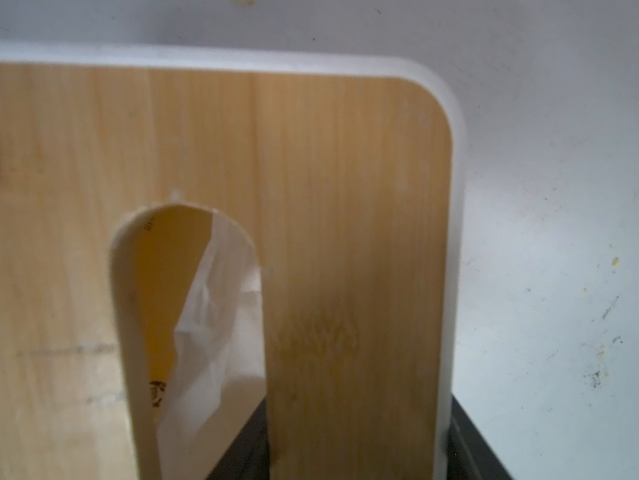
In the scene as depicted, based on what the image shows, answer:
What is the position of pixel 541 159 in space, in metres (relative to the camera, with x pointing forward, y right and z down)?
(0.172, 0.145, -0.049)

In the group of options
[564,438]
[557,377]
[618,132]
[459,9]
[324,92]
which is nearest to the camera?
[324,92]

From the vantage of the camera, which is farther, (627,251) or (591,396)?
(591,396)

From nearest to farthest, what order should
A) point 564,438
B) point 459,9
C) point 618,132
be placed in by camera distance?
point 459,9, point 618,132, point 564,438

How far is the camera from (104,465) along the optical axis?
0.076 meters

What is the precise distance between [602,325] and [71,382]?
32.6cm

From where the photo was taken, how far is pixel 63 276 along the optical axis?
69mm

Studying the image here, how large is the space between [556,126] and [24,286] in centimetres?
24.5

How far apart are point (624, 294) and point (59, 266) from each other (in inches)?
13.21

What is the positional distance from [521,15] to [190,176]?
194mm

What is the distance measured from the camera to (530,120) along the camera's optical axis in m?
0.165

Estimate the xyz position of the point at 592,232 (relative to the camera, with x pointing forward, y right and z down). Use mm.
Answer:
(190, 201, -5)

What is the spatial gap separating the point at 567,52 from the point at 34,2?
0.877 ft

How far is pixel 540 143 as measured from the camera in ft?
0.555

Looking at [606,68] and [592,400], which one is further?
[592,400]

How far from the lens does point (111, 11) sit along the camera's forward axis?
140 millimetres

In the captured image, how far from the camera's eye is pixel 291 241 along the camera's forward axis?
0.061 m

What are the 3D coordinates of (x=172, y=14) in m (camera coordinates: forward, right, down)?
(0.141, -0.066, -0.096)

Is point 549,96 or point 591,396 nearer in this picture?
point 549,96

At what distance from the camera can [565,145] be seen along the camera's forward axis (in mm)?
171

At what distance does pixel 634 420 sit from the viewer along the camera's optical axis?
9.95 inches

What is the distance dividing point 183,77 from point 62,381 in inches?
2.65

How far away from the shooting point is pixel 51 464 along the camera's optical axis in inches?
3.02
